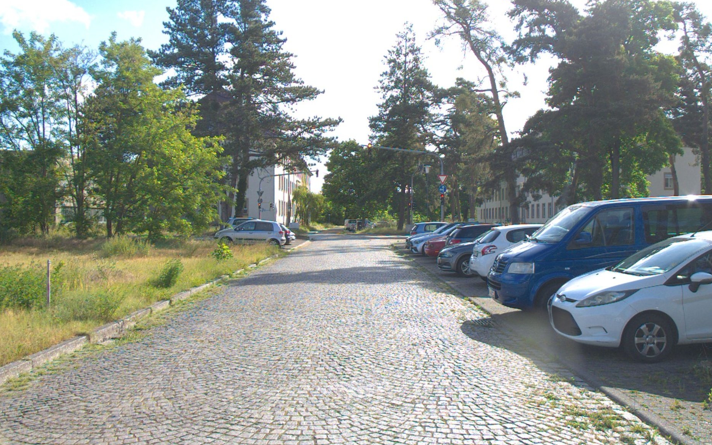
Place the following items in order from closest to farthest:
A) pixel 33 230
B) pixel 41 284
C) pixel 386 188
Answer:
pixel 41 284 → pixel 33 230 → pixel 386 188

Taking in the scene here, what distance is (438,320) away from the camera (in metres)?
9.98

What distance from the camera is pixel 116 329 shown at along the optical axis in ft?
30.6

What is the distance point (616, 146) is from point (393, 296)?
37818 mm

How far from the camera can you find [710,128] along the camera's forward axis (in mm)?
61344

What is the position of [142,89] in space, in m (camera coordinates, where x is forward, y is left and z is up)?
(32.85, 11.29, 6.71)

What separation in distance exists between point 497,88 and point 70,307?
155 feet

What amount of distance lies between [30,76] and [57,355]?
28502mm

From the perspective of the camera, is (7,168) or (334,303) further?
(7,168)

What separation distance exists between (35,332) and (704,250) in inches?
332

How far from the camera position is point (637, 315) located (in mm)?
7241

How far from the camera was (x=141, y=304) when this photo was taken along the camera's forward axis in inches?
427

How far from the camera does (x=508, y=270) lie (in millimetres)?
10085

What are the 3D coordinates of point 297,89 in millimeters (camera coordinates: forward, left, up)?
(52607, 4969, 10790)

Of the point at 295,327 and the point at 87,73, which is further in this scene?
the point at 87,73

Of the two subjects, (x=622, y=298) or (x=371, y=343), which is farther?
(x=371, y=343)

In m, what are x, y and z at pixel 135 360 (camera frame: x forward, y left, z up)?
(7.16, 2.54, -1.51)

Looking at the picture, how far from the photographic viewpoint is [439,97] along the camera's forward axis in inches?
2861

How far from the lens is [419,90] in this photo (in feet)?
248

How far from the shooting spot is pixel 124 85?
3070 centimetres

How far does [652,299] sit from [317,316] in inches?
196

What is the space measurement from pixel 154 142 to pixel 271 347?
78.5 feet

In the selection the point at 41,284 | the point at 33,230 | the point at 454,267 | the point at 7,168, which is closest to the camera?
the point at 41,284
